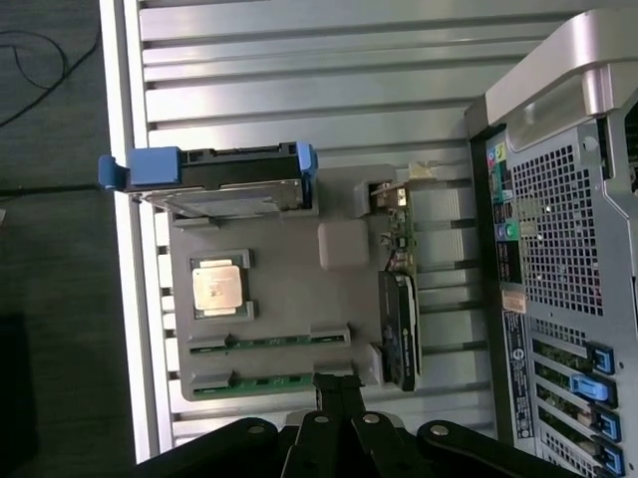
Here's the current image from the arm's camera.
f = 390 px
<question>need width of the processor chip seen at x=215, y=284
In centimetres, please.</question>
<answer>4.4</answer>
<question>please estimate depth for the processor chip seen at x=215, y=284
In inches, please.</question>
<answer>13.9</answer>
